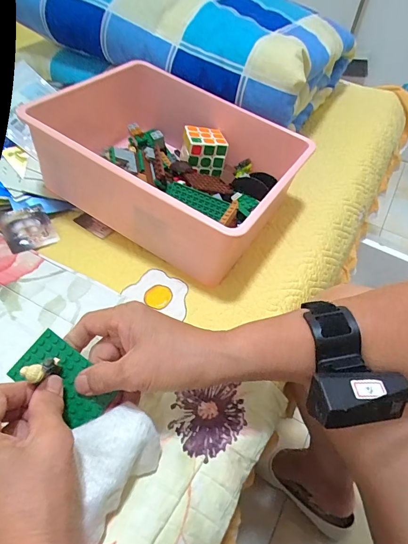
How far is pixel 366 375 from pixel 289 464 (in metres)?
0.501

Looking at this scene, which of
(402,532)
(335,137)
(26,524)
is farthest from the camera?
(335,137)

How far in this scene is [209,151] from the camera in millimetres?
507

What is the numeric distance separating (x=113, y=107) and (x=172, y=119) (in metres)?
0.090

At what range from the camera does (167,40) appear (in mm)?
537

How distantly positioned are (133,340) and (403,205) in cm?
140.0

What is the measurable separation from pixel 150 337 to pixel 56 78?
0.603 meters

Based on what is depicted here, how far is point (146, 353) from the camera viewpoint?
0.264 m

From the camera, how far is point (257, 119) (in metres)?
0.508

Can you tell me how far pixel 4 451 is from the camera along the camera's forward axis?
216mm

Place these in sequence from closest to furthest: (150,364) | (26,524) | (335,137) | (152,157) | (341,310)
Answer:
(26,524)
(150,364)
(341,310)
(152,157)
(335,137)

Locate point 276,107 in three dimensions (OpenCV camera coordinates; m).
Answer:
(0.103, -0.236, 0.519)

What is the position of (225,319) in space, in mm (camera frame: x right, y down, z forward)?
(25, 54, 409)

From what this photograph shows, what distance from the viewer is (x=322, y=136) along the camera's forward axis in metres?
0.686

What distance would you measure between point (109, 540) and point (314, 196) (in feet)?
1.662

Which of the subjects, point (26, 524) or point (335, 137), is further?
point (335, 137)

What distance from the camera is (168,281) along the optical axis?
43.7 cm

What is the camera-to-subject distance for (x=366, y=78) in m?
1.596

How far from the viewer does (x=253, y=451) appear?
330mm

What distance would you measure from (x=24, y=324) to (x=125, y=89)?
14.48 inches

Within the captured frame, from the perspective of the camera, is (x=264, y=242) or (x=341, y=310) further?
(x=264, y=242)

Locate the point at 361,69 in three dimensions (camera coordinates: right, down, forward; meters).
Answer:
(0.684, -0.883, 1.579)

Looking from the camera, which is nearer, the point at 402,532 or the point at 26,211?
the point at 402,532
